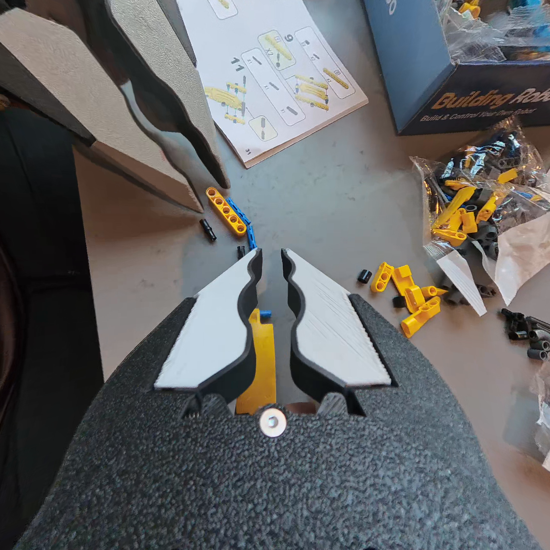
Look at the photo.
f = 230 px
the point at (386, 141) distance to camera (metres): 0.196
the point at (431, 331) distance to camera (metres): 0.175
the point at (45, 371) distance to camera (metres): 0.214
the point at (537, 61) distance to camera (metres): 0.148
